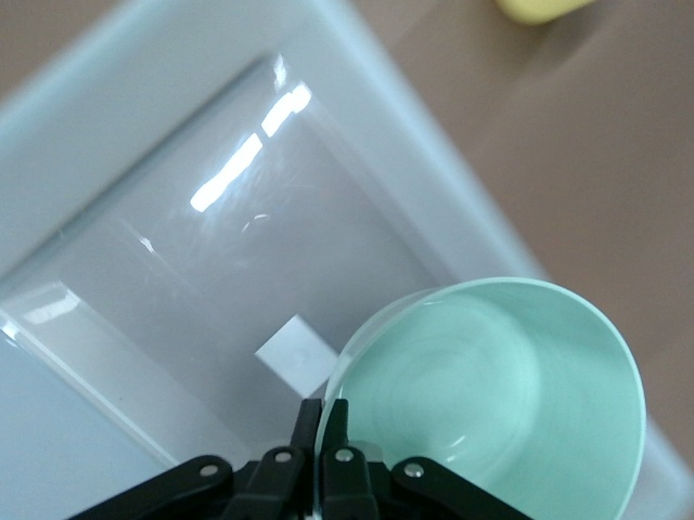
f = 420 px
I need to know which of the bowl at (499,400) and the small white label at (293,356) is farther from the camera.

small white label

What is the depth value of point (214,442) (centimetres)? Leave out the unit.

27.4

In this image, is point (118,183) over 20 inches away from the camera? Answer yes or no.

No.

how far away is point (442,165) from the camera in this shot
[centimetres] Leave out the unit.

26.1

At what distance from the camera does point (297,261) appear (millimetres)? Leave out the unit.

260

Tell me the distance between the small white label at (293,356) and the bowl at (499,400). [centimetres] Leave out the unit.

13.0

